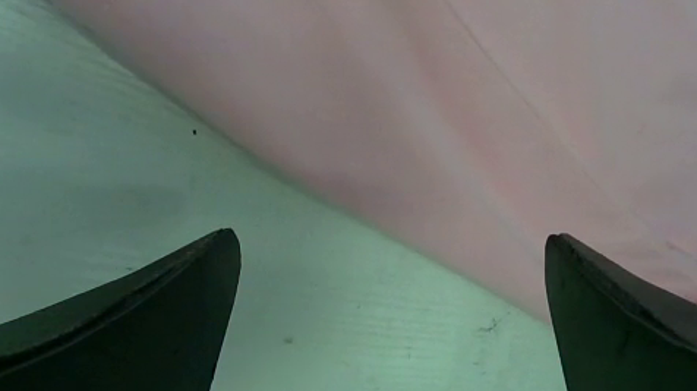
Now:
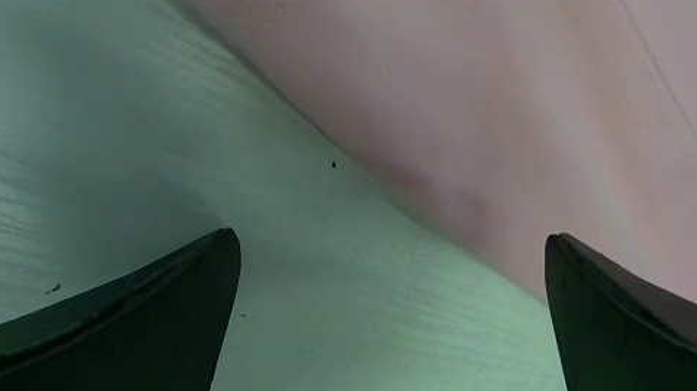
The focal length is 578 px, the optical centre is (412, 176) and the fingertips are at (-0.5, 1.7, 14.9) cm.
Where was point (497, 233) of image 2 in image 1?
[362, 194]
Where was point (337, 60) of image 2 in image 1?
[183, 42]
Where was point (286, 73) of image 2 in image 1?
[138, 55]
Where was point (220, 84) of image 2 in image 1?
[80, 66]
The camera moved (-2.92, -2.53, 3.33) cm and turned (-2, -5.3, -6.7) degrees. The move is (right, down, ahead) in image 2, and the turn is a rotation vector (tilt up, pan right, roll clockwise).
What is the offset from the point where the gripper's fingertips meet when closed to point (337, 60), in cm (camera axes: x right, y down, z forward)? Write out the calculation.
In image 1: (183, 42)
Lens distortion: small
With the camera's turn undone = (183, 42) rotated by (2, 5.3, 6.7) degrees = (259, 3)
Shift in x = 259 - 337 = -78 px
Pixels from centre = 259 - 412 = -153 px
Depth = (focal length · move right - pixels from centre · move ahead) / shift = (578 · (-2.92) - (-153) · 3.33) / (-78) = (-1687.76 - (-509.49)) / (-78) = -1178.27 / (-78) = 15.1 cm
Right of the camera = (x - centre x) · depth / focal length = (337 - 412) · 15.1 / 578 = -2.0 cm
Down from the camera = (y - centre y) · depth / focal length = (60 - 176) · 15.1 / 578 = -3.0 cm
Offset = (right, down, depth) - fingertips = (-2.0, -3.0, 15.1) - (-0.5, 1.7, 14.9) = (-1.5, -4.7, 0.2) cm
Between the fingers? no
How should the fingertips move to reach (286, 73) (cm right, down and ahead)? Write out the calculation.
In image 1: (138, 55)
Lens distortion: small
With the camera's turn undone = (138, 55) rotated by (2, 5.3, 6.7) degrees = (215, 11)
Shift in x = 215 - 286 = -71 px
Pixels from centre = 215 - 412 = -197 px
Depth = (focal length · move right - pixels from centre · move ahead) / shift = (578 · (-2.92) - (-197) · 3.33) / (-71) = (-1687.76 - (-656.01)) / (-71) = -1031.75 / (-71) = 14.5 cm
Right of the camera = (x - centre x) · depth / focal length = (286 - 412) · 14.5 / 578 = -3.2 cm
Down from the camera = (y - centre y) · depth / focal length = (73 - 176) · 14.5 / 578 = -2.6 cm
Offset = (right, down, depth) - fingertips = (-3.2, -2.6, 14.5) - (-0.5, 1.7, 14.9) = (-2.7, -4.3, -0.4) cm
Between the fingers? no
